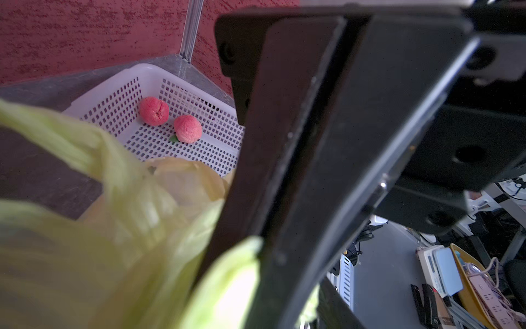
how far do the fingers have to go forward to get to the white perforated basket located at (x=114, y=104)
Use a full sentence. The forward distance from the fingertips along the gripper's pointing direction to the white perforated basket located at (x=114, y=104) is 12.1 inches.
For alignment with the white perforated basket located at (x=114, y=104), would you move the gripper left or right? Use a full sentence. To line up with the white perforated basket located at (x=114, y=104), the gripper must shift left.
